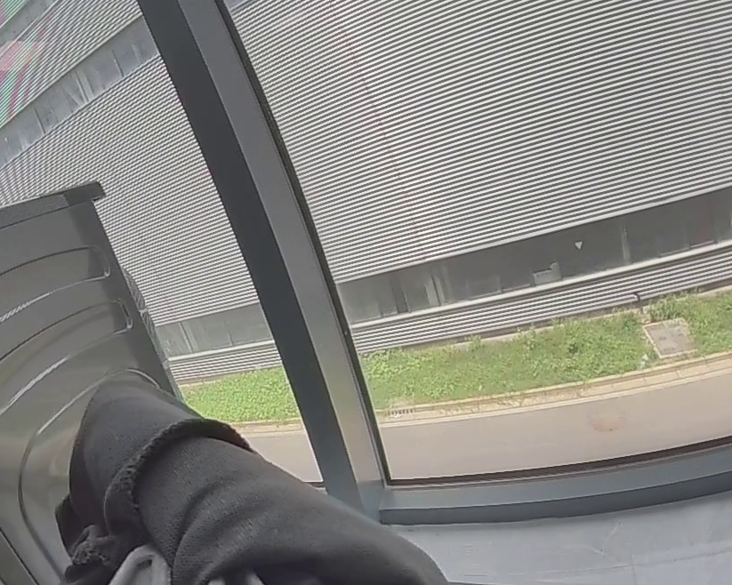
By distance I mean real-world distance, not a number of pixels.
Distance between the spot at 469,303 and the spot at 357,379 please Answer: roughly 0.255 m
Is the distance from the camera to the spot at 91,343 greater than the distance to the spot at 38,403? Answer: Yes
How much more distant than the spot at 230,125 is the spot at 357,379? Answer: Approximately 0.271 m.
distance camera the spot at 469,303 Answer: It's about 0.824 m away.
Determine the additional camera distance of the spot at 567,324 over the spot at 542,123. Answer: Something like 0.123 m.
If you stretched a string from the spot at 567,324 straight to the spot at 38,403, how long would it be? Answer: Looks like 0.804 m.
